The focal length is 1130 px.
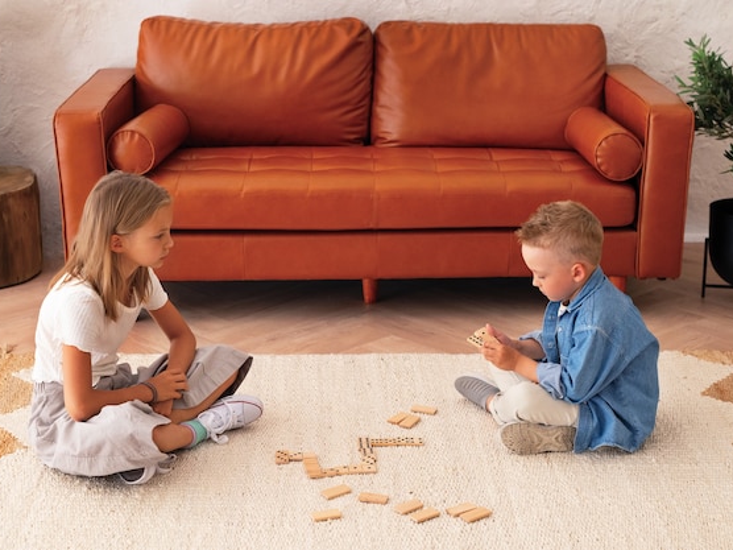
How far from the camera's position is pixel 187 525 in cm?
230

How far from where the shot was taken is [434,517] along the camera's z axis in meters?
2.34

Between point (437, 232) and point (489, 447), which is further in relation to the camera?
point (437, 232)

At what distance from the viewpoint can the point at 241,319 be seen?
3.57 metres

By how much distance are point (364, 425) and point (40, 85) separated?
216 centimetres

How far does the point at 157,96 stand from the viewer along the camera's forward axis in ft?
12.8

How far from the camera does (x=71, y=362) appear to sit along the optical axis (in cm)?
242

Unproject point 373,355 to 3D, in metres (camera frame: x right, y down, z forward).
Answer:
(0.02, 0.23, 3.21)

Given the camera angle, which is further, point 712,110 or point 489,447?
point 712,110

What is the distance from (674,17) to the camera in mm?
4224

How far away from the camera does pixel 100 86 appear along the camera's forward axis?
12.2ft

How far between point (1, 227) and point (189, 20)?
98 cm

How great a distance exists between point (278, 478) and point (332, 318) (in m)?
1.12

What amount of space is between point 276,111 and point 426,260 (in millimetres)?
821

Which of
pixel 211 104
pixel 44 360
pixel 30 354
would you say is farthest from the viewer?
pixel 211 104

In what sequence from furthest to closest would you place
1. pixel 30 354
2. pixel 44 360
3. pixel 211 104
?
pixel 211 104 > pixel 30 354 > pixel 44 360

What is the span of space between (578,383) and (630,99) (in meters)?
1.39

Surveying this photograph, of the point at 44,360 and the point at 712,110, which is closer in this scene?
the point at 44,360

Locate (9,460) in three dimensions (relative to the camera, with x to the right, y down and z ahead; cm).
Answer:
(-82, 43, 258)

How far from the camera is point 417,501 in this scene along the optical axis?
2.39 m

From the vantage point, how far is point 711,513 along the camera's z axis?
2.36 metres

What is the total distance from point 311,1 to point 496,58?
0.74 meters

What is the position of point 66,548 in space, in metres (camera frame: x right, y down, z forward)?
(-0.59, 0.54, 2.22)
